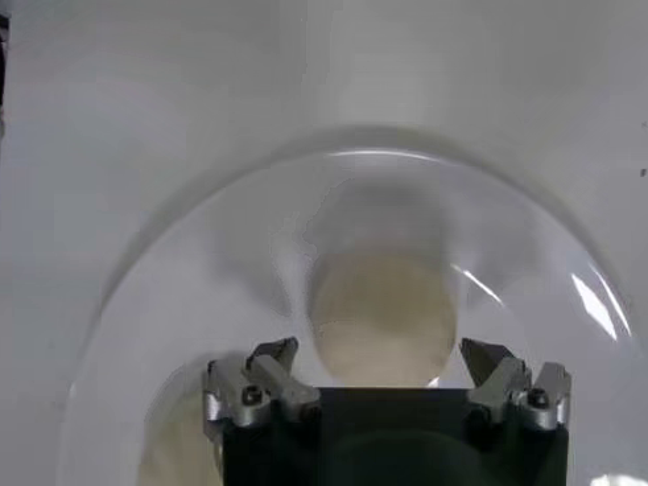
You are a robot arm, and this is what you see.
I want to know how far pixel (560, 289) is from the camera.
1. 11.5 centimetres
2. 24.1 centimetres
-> 2.
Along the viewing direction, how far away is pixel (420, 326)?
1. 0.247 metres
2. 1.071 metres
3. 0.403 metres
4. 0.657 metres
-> 1.
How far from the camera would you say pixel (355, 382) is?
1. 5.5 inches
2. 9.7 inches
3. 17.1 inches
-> 2.
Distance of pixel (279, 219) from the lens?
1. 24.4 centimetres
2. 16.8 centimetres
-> 1.
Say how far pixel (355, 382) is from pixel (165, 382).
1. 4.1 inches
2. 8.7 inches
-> 1.
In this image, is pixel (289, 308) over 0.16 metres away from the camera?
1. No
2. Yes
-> 2.
